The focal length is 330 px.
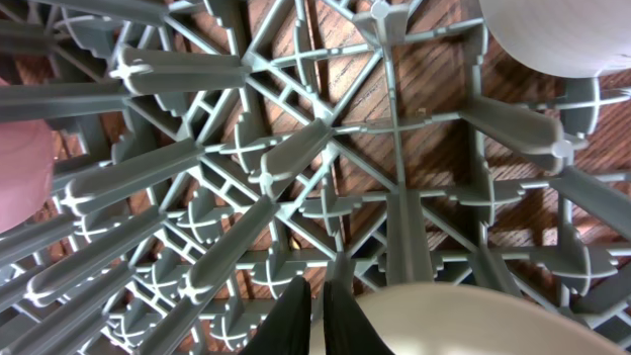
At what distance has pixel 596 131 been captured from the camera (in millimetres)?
154

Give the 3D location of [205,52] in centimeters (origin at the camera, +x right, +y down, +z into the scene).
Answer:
(-5.9, -6.8, 17.6)

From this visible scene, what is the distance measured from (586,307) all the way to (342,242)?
130mm

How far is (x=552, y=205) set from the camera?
0.167 m

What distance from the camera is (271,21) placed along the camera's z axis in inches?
6.17

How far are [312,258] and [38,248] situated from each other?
6.76 inches

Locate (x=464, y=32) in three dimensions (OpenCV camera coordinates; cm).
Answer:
(6.7, -6.5, 14.5)

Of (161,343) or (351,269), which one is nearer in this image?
(161,343)

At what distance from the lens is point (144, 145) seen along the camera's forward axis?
7.66 inches

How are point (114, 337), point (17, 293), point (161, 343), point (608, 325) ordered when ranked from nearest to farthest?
point (161, 343) → point (608, 325) → point (17, 293) → point (114, 337)

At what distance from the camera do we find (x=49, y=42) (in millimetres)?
180

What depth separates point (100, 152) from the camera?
0.684 ft

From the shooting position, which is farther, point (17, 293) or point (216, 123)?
point (17, 293)

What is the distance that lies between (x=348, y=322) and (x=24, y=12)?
0.244 m

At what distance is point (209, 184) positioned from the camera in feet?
0.617

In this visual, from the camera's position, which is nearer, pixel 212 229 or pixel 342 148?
pixel 342 148

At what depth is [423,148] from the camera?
6.78 inches

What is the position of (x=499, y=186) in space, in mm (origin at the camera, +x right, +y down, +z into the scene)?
(85, 4, 152)

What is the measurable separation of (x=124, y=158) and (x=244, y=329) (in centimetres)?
12.2

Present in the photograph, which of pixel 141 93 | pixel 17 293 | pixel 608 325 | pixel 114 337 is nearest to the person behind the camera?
pixel 141 93

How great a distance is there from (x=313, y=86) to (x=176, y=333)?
0.132m

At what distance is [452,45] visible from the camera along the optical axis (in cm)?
15.6

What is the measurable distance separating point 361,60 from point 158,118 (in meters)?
0.117
